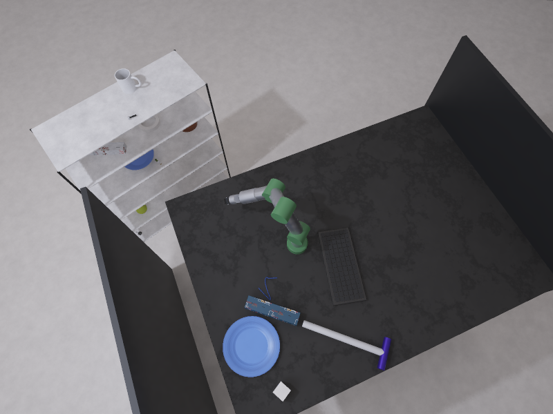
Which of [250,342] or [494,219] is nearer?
[250,342]

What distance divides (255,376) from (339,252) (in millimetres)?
559

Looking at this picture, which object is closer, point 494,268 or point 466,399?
point 494,268

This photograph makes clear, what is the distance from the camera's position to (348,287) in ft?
4.666

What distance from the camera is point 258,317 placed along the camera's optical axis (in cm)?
138.1

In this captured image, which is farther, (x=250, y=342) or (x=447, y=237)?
(x=447, y=237)

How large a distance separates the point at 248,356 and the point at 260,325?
0.380ft

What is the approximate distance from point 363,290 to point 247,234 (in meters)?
0.513

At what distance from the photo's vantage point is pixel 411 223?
1.545 m

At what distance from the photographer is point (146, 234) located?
96.67 inches

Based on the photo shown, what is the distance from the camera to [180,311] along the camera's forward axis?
2.096 metres

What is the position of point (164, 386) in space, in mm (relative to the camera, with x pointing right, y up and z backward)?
(-400, -642, -1322)

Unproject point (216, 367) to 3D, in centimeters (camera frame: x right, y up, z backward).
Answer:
(-34.4, -92.5, -212.6)

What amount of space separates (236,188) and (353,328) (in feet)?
2.458

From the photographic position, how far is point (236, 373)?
4.320 ft

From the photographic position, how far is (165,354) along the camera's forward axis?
148.4 cm

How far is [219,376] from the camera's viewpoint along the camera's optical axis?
210.7cm
